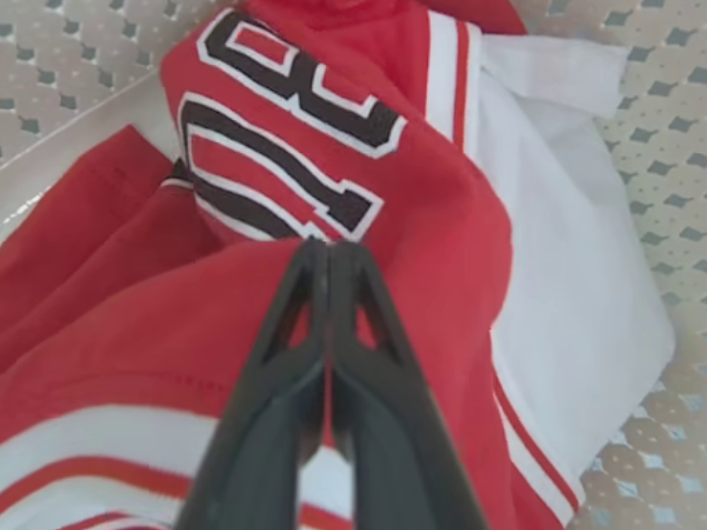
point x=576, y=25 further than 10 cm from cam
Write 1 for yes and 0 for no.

1

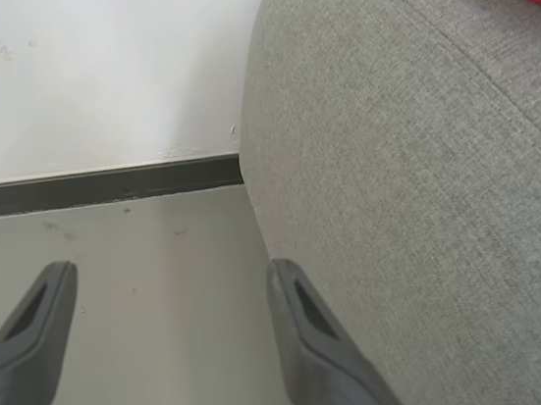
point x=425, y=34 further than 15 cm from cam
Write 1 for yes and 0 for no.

1

